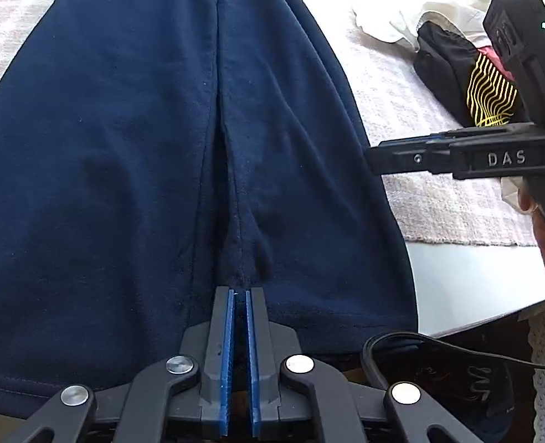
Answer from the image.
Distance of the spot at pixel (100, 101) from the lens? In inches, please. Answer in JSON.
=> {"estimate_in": 6.6}
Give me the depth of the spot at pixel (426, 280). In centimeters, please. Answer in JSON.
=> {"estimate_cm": 22.6}
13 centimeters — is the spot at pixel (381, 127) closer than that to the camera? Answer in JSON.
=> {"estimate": false}
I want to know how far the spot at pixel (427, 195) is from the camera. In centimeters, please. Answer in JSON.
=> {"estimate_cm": 26.3}
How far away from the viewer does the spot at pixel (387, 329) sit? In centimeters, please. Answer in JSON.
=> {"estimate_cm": 17.5}
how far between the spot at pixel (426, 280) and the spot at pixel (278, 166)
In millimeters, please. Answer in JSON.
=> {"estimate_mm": 136}
